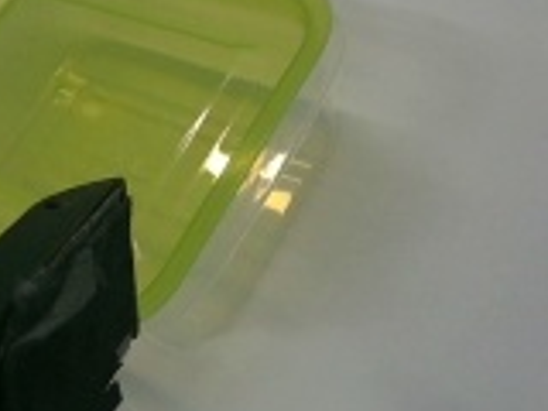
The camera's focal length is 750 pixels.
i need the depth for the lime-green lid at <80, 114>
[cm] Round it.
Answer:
27
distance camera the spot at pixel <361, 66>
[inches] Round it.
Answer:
10
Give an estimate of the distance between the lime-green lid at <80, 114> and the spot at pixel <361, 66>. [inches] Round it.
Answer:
4
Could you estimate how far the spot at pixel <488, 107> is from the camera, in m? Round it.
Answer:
0.22
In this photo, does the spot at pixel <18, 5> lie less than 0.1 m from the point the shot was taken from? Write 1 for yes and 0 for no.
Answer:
0
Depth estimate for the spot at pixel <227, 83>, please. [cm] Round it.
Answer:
25
